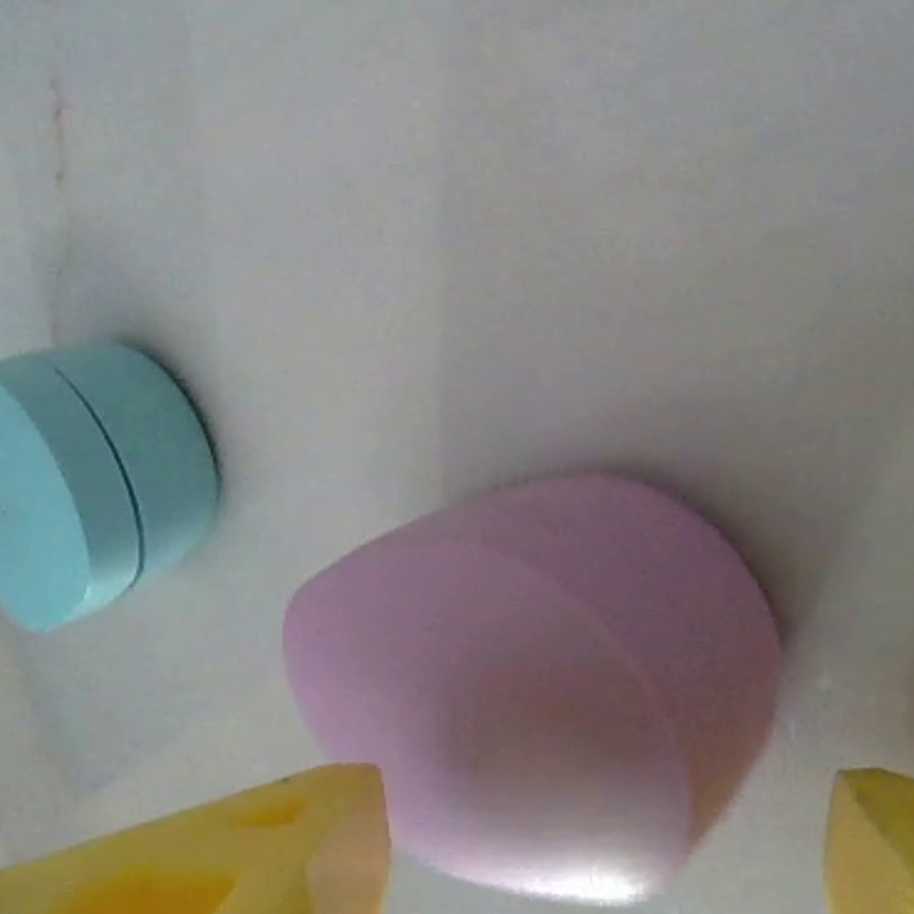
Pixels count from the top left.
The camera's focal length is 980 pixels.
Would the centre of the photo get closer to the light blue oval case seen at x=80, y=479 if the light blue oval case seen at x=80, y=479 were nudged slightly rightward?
Yes
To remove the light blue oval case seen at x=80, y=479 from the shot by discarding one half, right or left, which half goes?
Left
